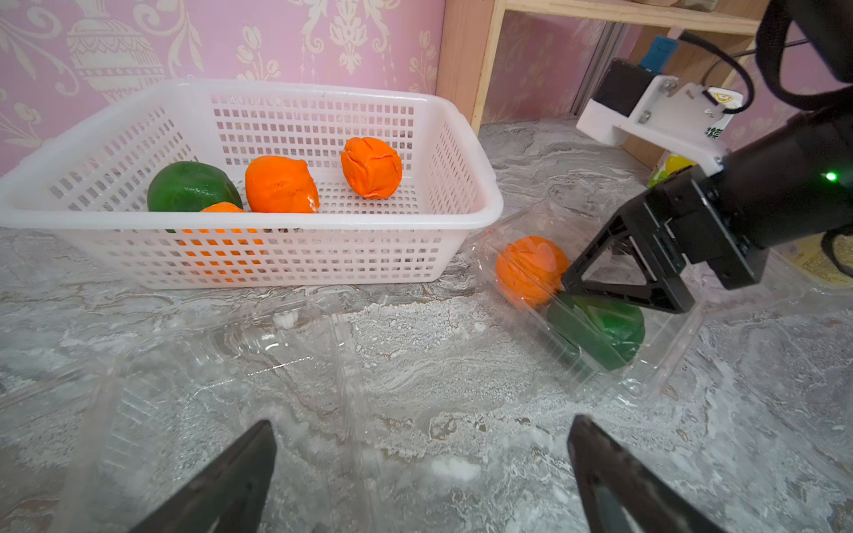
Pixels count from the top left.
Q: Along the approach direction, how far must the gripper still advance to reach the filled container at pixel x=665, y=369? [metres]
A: Around 0.139 metres
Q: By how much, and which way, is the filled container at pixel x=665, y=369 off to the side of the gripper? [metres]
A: Right: 0.221 metres
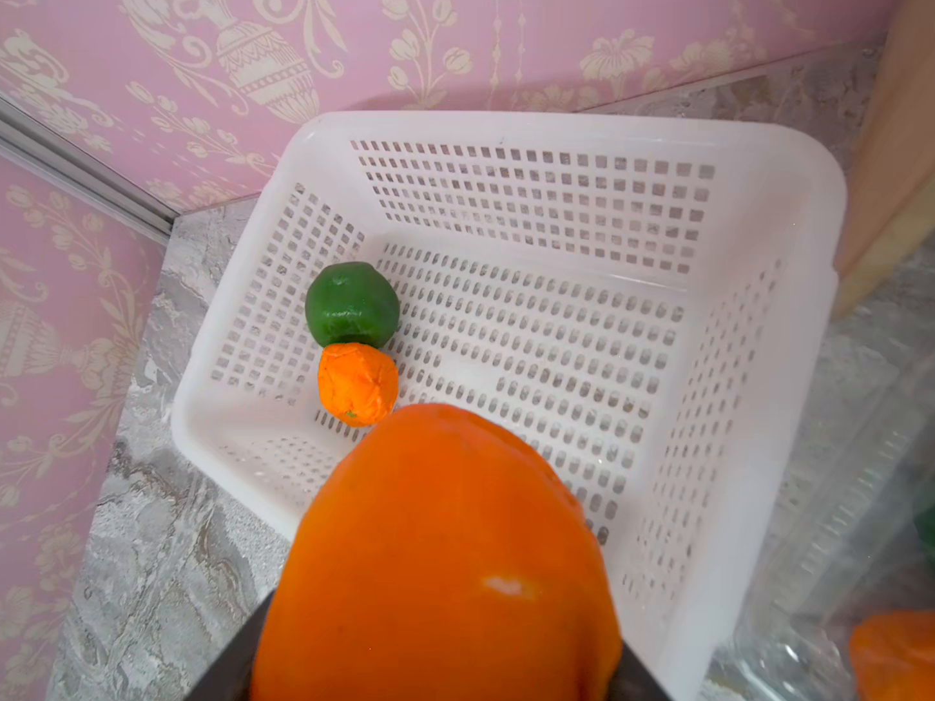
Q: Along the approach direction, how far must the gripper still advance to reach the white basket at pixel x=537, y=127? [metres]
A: Around 0.223 metres
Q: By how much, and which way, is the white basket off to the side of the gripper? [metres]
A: Right: 0.067 metres
